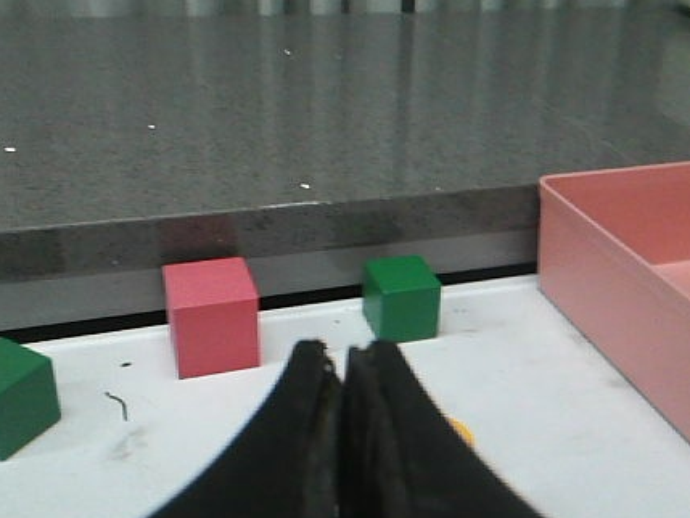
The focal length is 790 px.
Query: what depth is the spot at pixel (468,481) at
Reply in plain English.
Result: Estimated at 8 centimeters.
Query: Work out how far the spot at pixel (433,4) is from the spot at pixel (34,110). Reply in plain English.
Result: Around 71 centimeters, point to point.
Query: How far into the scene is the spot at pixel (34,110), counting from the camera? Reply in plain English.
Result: About 77 centimeters.
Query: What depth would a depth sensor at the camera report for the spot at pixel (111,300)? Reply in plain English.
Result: It's 61 centimeters away.
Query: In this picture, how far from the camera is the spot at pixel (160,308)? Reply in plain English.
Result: Depth: 63 centimeters.
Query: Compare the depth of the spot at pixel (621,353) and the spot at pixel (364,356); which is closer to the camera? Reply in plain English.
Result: Closer: the spot at pixel (364,356)
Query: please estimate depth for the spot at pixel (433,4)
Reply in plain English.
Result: I'd say 125 centimeters.
